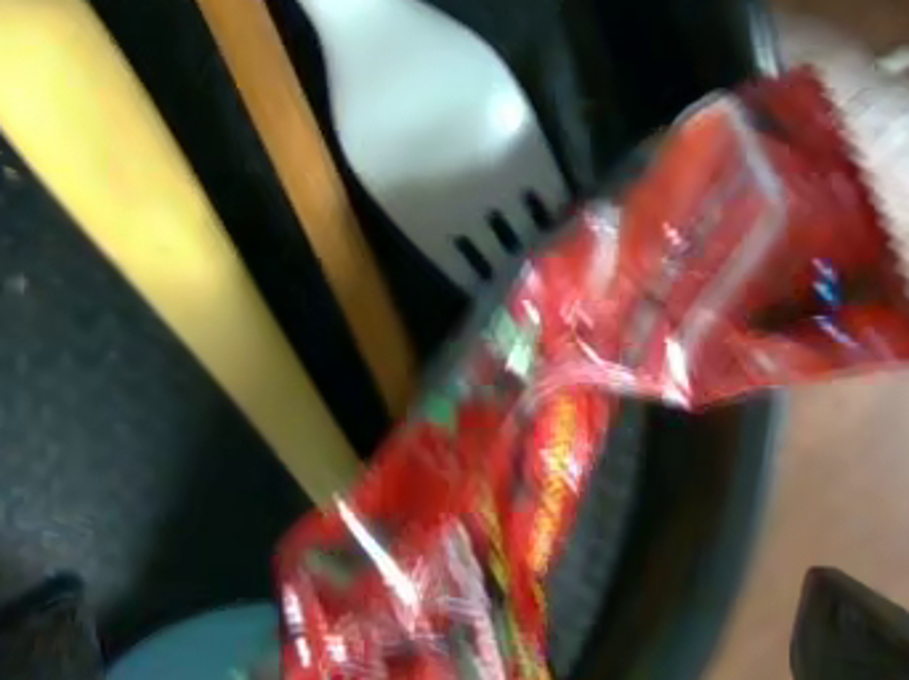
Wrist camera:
Prompt: If the photo were flipped horizontally, which side would the yellow knife at 131,205 be on, right or left?
Response: right

Prompt: If the image is covered over from the top downward, is the yellow knife at 131,205 hidden before the red crinkled wrapper at 596,391?
Response: yes

Prompt: Which side of the red crinkled wrapper at 596,391 needs a block so the yellow knife at 131,205 can't slide sideways into it, left or right, from the camera's view?
Response: left

Prompt: Suppose a calibration error shifted a marker from the red crinkled wrapper at 596,391 to the white fork at 397,73. In which direction is the shift, left or right?
Response: left

